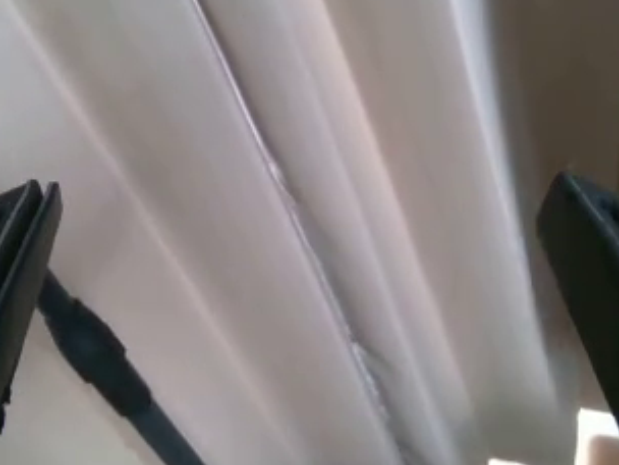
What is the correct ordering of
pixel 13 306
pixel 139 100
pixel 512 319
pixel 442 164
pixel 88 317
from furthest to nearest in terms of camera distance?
pixel 512 319, pixel 442 164, pixel 139 100, pixel 88 317, pixel 13 306

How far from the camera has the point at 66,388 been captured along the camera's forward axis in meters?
0.690

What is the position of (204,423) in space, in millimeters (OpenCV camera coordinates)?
(-126, 225, 785)

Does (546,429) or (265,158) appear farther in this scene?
(546,429)

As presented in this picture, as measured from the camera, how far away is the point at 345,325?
2.427ft

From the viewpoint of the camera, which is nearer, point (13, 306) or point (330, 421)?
point (13, 306)

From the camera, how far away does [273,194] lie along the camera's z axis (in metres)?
0.601

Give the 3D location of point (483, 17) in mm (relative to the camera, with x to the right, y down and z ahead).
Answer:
(144, -180, 576)

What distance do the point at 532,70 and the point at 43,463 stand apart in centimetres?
65.1

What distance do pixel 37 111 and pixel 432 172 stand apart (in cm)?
37.4

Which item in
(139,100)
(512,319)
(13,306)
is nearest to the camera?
(13,306)

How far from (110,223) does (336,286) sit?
23.6 cm

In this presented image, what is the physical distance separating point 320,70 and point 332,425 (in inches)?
19.77

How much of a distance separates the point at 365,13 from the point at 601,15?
200 millimetres

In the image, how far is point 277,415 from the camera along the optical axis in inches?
34.07

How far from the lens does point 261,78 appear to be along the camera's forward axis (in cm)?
51.8

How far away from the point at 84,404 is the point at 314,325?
10.45 inches

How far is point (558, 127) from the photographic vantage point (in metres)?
0.655

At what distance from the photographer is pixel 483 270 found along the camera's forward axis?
2.516 ft

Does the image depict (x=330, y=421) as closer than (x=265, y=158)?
No

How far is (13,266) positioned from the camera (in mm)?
122

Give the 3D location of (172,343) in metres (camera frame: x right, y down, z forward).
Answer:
(-0.149, 0.119, 0.709)

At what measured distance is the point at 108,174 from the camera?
58.9 centimetres
